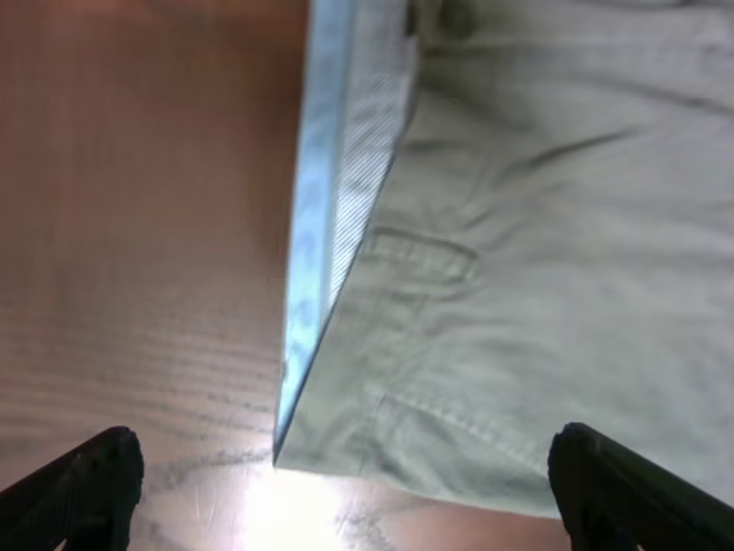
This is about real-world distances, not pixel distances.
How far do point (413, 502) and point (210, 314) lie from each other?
0.132 metres

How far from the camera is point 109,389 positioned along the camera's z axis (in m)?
0.215

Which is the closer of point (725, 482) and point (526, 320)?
point (526, 320)

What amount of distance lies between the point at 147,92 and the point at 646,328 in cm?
23.9

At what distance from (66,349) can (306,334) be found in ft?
0.346

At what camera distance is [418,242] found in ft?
0.694

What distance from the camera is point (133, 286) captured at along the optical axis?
21.2 cm

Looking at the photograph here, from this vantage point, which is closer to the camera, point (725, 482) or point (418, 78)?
point (418, 78)

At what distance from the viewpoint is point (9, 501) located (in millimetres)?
62

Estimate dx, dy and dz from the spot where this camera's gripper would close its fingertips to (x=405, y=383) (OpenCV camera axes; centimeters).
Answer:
(2.1, 1.2, 11.5)

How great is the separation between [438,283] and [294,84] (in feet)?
0.343

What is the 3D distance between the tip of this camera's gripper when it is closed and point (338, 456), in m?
0.141

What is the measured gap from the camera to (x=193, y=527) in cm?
22.7

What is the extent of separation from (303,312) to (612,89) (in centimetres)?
17.2

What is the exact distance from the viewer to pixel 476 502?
0.769 feet

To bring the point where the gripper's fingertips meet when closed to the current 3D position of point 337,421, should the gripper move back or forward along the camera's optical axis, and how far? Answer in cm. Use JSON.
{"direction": "forward", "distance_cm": 11.9}

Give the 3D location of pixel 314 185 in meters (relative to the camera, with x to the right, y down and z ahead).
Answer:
(-0.023, -0.039, 0.214)

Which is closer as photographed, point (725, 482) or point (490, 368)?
point (490, 368)

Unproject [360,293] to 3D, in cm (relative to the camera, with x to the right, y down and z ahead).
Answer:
(-0.3, 0.7, 20.8)

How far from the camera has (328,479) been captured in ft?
0.761

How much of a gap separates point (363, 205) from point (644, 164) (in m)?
0.132

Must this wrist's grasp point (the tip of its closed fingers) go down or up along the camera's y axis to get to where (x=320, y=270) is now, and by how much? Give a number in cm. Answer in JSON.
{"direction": "up", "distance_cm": 3.6}

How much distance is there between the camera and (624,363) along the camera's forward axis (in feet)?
0.741

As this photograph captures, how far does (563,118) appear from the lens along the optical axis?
227mm

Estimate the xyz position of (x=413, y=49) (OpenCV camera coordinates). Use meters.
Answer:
(0.020, -0.098, 0.215)
